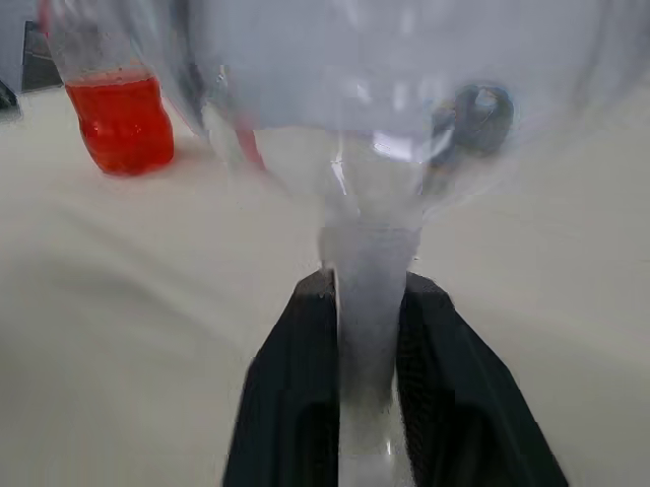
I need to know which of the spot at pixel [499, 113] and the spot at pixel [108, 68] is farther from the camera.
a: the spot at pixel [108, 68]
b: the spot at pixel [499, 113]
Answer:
a
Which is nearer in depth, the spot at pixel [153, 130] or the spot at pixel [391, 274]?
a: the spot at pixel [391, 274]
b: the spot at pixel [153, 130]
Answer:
a
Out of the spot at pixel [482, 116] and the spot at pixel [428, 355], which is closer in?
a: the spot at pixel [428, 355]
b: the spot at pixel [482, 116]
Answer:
a
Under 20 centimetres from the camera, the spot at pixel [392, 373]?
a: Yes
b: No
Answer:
a
